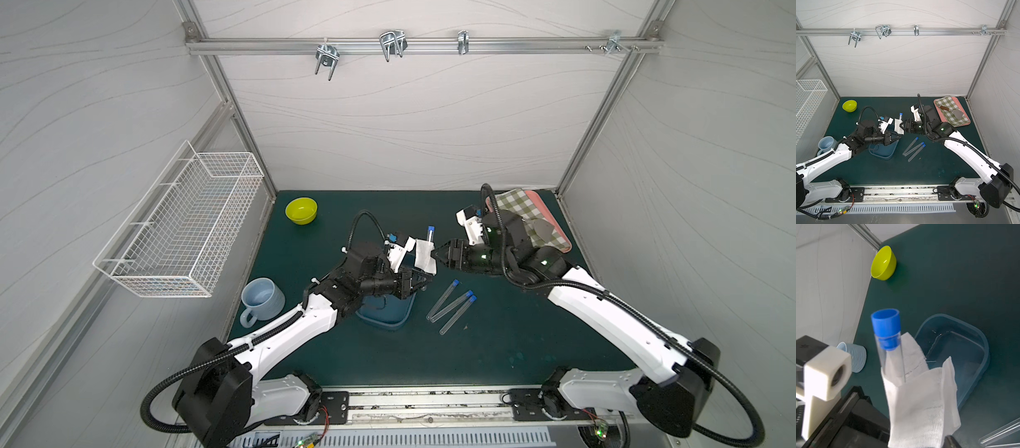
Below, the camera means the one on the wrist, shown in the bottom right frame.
Q1. how far sideways is the blue tray located at column 977, row 356 from the tool tip
a: 16 cm to the right
b: 16 cm to the left
A1. a

Q2. Along the direction of approach, how far does the blue tray located at column 977, row 356 lie ahead of the tips?
a: 16 cm
b: 8 cm
c: 11 cm
d: 23 cm
A2. d

